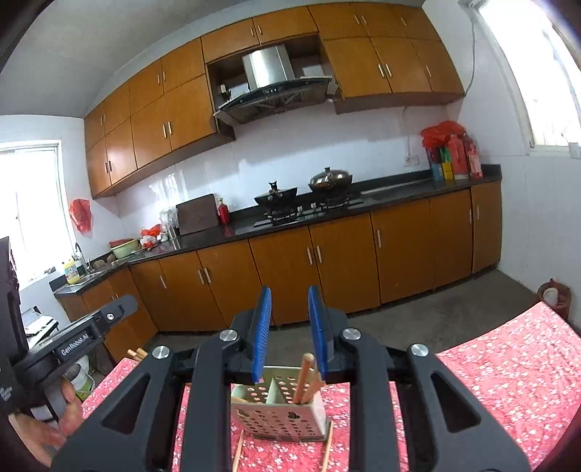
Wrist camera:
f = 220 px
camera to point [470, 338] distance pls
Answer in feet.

2.8 feet

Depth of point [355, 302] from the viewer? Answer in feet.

4.7 feet

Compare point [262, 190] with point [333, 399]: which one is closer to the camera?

point [333, 399]

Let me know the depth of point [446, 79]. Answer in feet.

3.6 feet

